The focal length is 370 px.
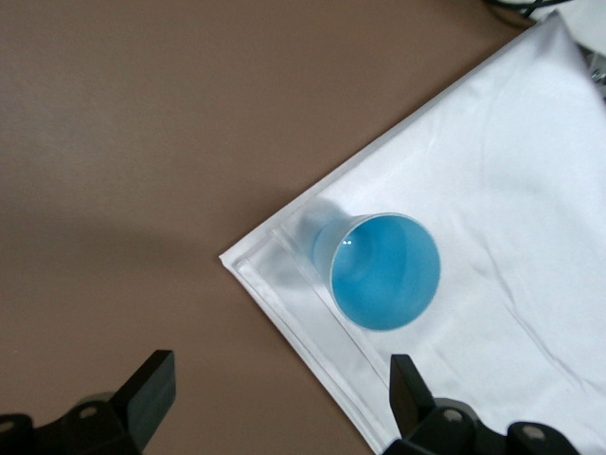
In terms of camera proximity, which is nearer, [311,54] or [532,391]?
[311,54]

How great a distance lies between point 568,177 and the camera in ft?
1.012

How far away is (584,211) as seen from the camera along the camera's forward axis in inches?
12.45

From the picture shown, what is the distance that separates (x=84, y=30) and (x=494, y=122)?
300mm

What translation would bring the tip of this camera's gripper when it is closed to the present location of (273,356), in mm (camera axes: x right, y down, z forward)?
(-14, 33, 113)

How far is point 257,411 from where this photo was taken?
0.912 ft

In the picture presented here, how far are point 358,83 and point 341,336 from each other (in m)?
0.192

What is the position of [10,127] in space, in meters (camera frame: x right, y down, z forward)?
(-0.185, -0.065, 0.229)

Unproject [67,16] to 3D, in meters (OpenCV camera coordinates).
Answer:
(-0.150, -0.135, 0.230)

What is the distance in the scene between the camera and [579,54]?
0.298m

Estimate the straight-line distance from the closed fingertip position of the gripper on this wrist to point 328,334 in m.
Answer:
0.121

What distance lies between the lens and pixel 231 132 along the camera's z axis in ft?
0.838

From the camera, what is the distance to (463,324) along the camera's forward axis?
305mm

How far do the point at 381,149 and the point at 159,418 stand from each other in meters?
0.222

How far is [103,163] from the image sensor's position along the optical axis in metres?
0.241

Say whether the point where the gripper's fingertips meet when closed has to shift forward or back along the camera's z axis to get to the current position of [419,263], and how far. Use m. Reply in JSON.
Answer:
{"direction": "forward", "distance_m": 0.075}

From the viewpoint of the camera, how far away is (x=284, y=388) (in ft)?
0.923

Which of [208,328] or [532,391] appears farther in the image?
[532,391]

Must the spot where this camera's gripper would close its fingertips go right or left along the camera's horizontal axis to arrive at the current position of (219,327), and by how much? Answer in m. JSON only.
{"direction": "left", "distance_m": 0.053}

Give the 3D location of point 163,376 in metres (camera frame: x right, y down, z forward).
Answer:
(-0.055, 0.055, 0.139)

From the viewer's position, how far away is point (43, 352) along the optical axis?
24.4cm

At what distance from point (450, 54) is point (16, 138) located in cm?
30.9

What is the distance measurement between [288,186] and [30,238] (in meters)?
0.173

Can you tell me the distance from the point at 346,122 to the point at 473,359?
0.734ft
